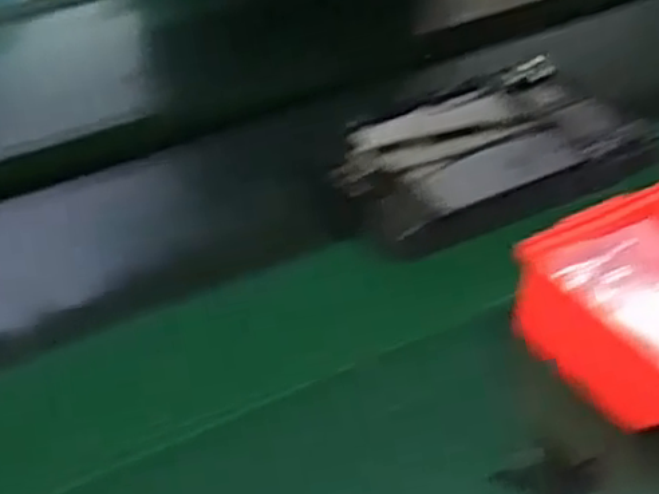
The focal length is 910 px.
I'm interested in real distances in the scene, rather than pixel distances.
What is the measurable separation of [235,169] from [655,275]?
75.2 cm

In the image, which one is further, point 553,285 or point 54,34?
point 54,34

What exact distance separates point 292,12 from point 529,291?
2.165ft

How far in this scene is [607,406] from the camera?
49.8cm

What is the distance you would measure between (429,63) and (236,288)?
0.709 m

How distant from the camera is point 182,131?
1.191m

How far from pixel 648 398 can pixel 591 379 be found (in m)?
0.033

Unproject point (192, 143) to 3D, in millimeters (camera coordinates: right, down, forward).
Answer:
(-182, -137, 1202)

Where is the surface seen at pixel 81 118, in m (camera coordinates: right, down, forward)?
(-0.392, -0.203, 1.421)

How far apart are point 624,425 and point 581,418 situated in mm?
26

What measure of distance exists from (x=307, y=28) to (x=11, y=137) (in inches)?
21.41

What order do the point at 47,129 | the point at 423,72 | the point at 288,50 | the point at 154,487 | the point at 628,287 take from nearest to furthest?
the point at 154,487 → the point at 628,287 → the point at 288,50 → the point at 423,72 → the point at 47,129

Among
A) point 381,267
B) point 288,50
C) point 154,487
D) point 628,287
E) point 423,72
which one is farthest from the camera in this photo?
point 423,72

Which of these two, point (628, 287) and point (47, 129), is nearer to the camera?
point (628, 287)

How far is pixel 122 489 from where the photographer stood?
1.577ft

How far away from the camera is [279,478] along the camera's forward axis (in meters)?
0.509

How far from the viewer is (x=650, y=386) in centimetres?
47.9

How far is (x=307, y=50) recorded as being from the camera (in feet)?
3.711

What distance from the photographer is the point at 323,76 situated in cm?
116.4

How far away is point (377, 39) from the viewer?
1161 mm

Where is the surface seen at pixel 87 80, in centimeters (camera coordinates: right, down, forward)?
(-37.9, -26.0, 141.3)

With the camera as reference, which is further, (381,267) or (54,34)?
(54,34)

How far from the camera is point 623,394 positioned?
0.490m
